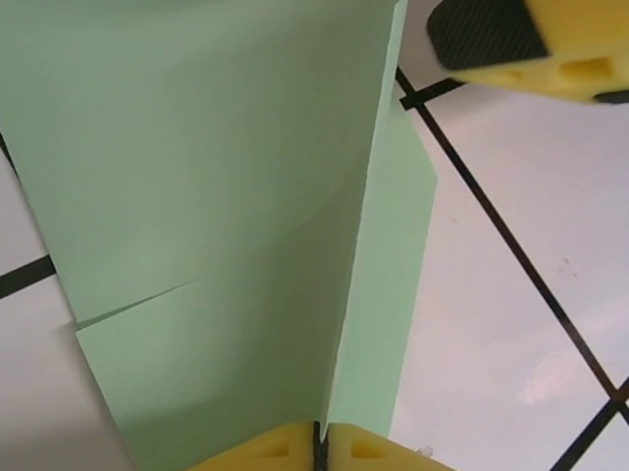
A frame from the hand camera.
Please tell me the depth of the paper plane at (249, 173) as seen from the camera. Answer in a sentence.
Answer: I'd say 12.3 centimetres.
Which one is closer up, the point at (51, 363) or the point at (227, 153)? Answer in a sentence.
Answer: The closer one is the point at (51, 363).
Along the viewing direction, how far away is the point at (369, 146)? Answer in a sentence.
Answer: Its depth is about 13.9 centimetres.
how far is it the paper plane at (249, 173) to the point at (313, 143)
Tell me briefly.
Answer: About 1.9 centimetres apart.
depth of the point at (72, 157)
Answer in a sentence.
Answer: It's roughly 11.0 centimetres from the lens.
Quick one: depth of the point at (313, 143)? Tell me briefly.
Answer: Maybe 13.3 centimetres.
